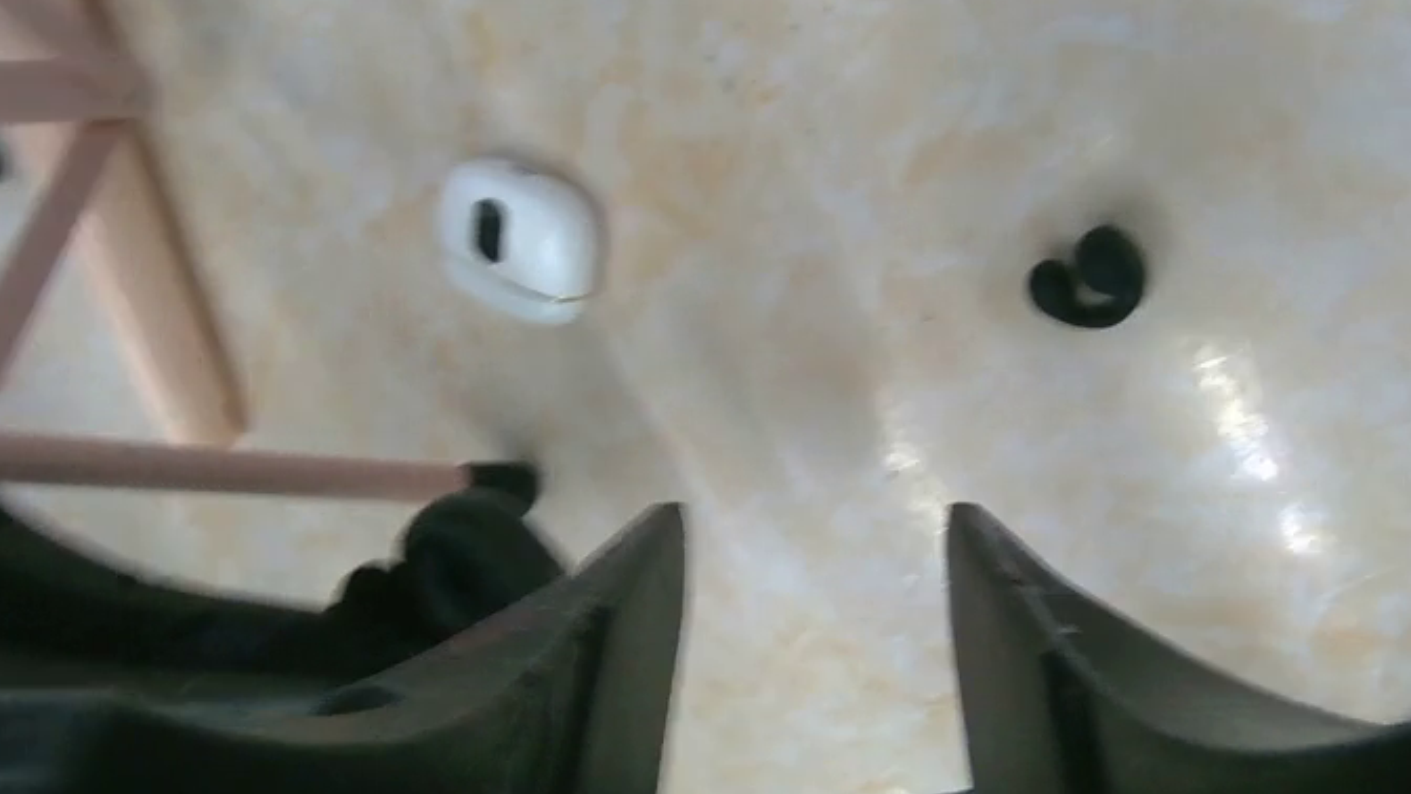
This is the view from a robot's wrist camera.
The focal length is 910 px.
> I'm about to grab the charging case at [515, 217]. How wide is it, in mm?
Approximately 52 millimeters.
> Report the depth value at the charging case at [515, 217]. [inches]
The camera is 10.2 inches from the charging case at [515, 217].
